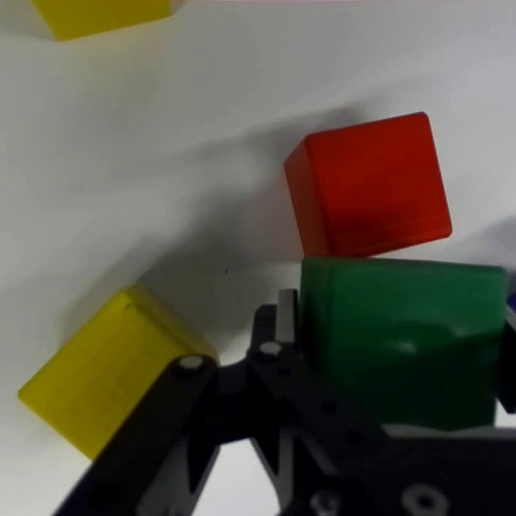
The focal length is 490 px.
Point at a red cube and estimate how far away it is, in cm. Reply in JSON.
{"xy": [362, 170], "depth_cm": 18.3}
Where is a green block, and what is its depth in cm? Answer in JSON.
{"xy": [400, 316], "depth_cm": 13.1}
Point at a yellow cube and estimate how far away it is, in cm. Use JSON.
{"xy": [92, 382], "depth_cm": 16.6}
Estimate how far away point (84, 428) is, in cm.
16.6
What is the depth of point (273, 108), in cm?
22.7
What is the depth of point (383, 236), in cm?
18.5
